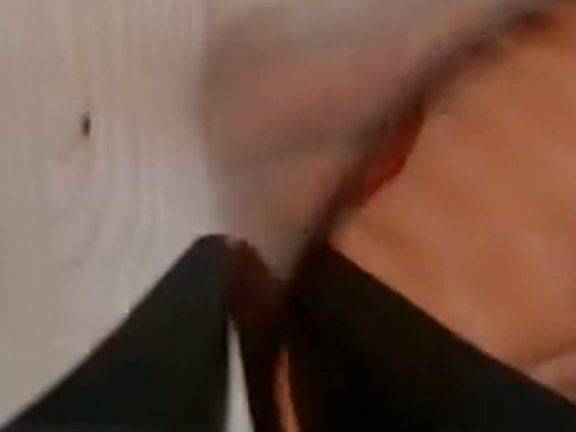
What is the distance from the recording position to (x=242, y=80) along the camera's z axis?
0.711 ft

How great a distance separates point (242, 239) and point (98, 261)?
4.1 cm

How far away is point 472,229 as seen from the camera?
241mm

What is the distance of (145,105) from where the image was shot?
0.696 ft

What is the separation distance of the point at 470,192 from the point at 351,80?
0.158 feet

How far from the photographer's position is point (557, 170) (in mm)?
244

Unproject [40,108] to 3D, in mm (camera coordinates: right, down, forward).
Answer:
(-66, -28, 205)

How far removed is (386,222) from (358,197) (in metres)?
0.01

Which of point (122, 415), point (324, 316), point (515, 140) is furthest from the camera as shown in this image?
point (515, 140)

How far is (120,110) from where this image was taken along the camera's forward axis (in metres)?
0.21

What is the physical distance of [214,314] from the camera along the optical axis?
0.08 m

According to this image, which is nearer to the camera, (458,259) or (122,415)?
(122,415)

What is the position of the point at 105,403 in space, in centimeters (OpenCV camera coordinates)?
(-1.4, 1.4, 6.1)

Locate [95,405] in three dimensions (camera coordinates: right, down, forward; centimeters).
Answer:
(-1.5, 1.4, 6.1)

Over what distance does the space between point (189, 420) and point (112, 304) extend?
0.17 metres

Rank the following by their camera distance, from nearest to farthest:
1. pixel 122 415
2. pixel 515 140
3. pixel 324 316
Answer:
1. pixel 122 415
2. pixel 324 316
3. pixel 515 140

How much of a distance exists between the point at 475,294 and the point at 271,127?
77 mm

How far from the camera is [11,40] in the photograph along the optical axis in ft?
0.65

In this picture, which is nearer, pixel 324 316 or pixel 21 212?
pixel 324 316

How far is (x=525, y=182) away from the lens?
242mm

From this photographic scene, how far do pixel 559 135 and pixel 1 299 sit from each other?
0.542 feet

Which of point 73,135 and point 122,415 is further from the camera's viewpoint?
point 73,135

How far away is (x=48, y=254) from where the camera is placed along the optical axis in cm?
21.8
